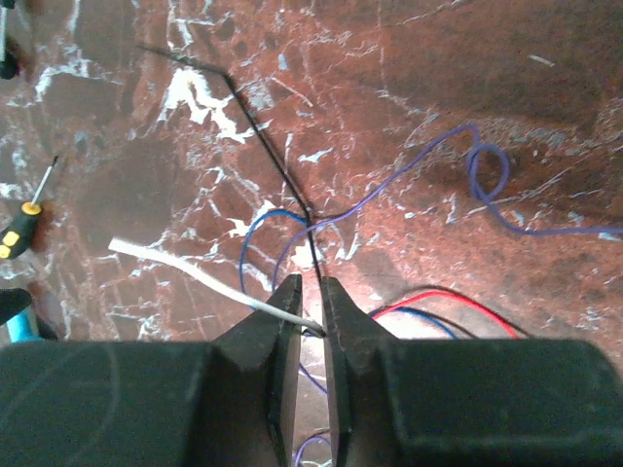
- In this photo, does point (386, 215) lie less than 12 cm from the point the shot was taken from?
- No.
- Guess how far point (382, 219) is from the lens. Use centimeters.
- About 19.6 cm.
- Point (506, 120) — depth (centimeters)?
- About 15.8 cm.
